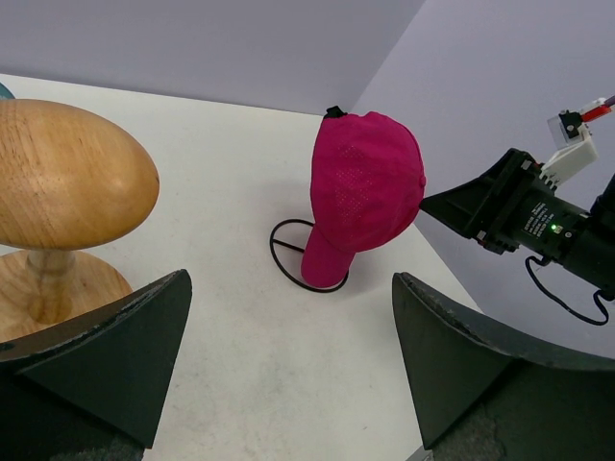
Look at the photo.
In the gripper's forward direction, the gap from the tips to the brim measures 23 centimeters.
To be level with the pink cap, the gripper must still advance 25 centimeters.
